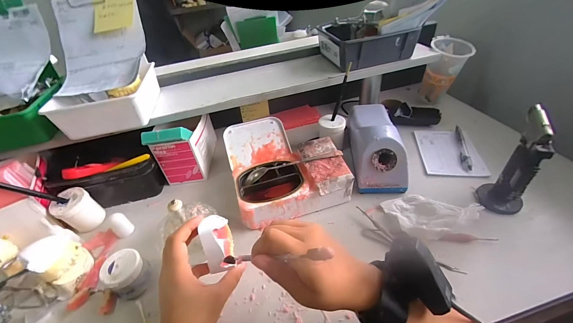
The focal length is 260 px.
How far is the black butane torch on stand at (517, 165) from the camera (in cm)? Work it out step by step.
Edges: (546, 112), (484, 207)
True size ~ 16.8 cm
Size in pixels = sqrt((546 - 484)**2 + (207 - 112)**2) = 113 px
Depth = focal length * true size / size in pixels = 260 * 16.8 / 113 = 38.7 cm
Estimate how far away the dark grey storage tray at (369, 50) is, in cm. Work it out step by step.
Edges: (318, 44), (416, 44)
True size ~ 21.8 cm
Size in pixels = 416 - 318 = 98 px
Depth = focal length * true size / size in pixels = 260 * 21.8 / 98 = 57.8 cm
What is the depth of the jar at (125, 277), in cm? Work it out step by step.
Edges: (98, 274), (151, 274)
True size ~ 7.5 cm
Size in pixels = 151 - 98 = 53 px
Depth = focal length * true size / size in pixels = 260 * 7.5 / 53 = 36.8 cm
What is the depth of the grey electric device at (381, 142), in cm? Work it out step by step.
Edges: (371, 104), (385, 192)
True size ~ 17.8 cm
Size in pixels = sqrt((385 - 371)**2 + (192 - 104)**2) = 89 px
Depth = focal length * true size / size in pixels = 260 * 17.8 / 89 = 52.0 cm
